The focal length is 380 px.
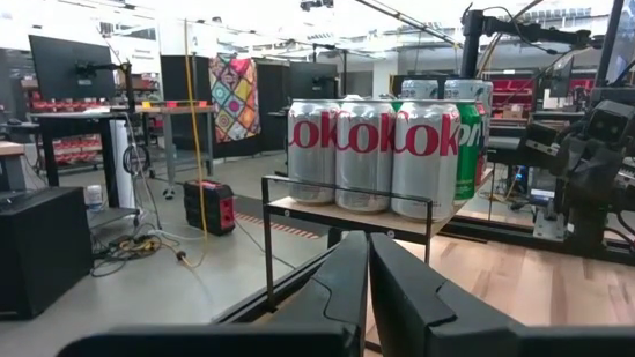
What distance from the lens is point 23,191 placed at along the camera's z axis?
225.9 cm

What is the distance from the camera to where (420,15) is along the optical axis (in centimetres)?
467.5

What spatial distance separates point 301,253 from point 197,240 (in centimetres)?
84.8

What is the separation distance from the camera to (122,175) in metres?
3.232

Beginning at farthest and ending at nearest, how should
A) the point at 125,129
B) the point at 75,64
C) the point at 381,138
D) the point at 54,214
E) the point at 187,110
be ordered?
the point at 187,110
the point at 125,129
the point at 75,64
the point at 54,214
the point at 381,138

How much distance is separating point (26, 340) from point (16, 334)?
82 millimetres

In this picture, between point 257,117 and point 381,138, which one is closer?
point 381,138

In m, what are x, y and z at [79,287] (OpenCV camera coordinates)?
(-1.406, 0.644, 2.252)

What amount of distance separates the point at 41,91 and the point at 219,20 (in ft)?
9.651

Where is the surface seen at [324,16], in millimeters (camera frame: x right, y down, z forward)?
(98, -2160, 5012)

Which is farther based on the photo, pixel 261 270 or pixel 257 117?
pixel 257 117

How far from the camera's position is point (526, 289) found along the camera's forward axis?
1.725ft

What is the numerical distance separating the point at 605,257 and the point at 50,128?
3251mm

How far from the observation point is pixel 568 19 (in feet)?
13.561

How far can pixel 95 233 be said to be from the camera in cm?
302.7

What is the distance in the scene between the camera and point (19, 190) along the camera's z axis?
233.6 cm

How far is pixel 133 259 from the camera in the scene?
8.639 feet

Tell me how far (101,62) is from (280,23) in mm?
2704

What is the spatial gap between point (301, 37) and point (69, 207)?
3.779m

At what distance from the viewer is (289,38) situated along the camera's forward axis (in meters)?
5.101

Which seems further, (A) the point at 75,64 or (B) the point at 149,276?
(A) the point at 75,64

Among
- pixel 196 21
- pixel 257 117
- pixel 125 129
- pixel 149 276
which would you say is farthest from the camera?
pixel 257 117

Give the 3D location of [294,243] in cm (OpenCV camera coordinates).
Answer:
(-17.6, 50.3, 291.7)
